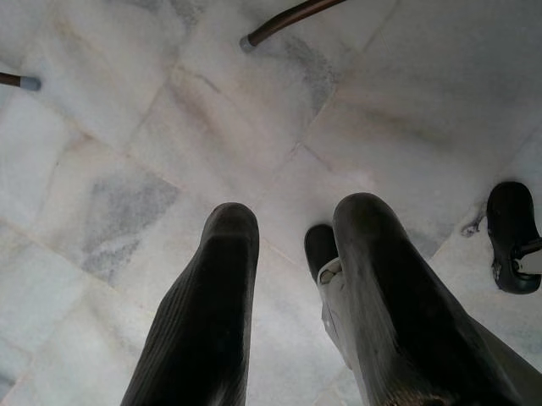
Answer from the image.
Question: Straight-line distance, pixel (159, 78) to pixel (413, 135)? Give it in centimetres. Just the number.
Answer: 49.1

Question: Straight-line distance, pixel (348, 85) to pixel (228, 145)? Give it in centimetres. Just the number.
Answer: 24.9

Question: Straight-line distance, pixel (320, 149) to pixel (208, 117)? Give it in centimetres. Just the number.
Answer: 22.1

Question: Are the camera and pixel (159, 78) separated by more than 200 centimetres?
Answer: no

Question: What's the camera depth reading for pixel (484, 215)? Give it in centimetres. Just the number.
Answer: 61.0

